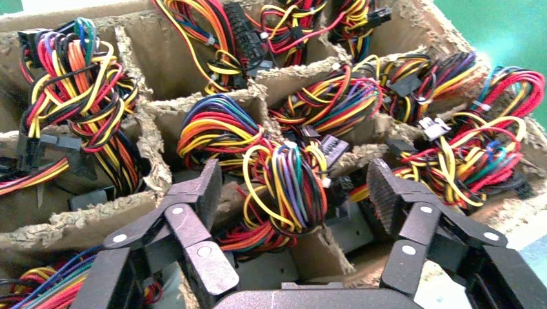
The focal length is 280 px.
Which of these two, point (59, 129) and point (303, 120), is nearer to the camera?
point (59, 129)

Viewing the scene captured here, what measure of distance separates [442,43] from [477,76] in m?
0.08

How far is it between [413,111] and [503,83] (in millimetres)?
115

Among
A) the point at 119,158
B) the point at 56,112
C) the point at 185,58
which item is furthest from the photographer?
the point at 185,58

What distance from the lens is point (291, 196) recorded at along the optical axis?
0.797 feet

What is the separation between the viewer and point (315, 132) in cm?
35.0

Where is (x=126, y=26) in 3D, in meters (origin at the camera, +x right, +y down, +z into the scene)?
(-0.179, -0.159, 0.336)

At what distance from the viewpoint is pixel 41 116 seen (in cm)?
21.3

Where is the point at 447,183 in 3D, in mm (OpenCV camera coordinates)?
(178, 27, 288)

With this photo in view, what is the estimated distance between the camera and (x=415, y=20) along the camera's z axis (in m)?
0.45

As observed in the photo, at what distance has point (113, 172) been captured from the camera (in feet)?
0.97

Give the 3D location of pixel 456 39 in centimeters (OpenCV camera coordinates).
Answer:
(26.3, -17.2, 40.5)

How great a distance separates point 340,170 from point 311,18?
0.757 feet

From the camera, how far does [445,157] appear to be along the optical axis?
29.3 cm

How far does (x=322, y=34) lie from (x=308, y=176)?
25.3 cm

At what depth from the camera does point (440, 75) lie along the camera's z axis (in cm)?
37.8

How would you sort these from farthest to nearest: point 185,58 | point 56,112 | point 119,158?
point 185,58 > point 119,158 > point 56,112

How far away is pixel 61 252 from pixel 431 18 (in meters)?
0.56

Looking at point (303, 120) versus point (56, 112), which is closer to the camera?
point (56, 112)

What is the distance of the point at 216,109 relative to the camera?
0.863 feet

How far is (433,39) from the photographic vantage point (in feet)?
1.42

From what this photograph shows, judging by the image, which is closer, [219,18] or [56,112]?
[56,112]

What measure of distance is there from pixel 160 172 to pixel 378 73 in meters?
0.30
